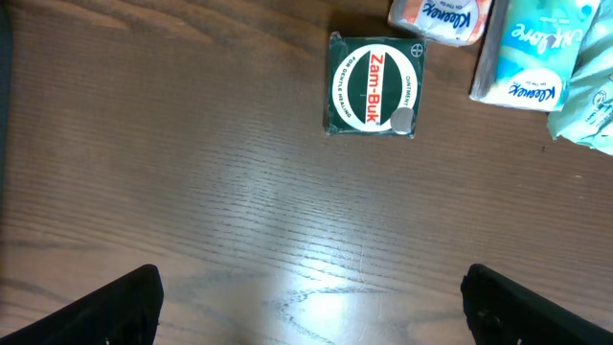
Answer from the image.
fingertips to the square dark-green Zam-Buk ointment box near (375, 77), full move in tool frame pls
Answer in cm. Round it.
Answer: Right 4 centimeters, then up 4 centimeters, then forward 14 centimeters.
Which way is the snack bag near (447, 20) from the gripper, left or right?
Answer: Right.
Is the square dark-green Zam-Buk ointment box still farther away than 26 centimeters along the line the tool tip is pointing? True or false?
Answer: False.
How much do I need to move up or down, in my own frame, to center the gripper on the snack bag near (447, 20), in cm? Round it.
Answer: Up 7 centimeters.
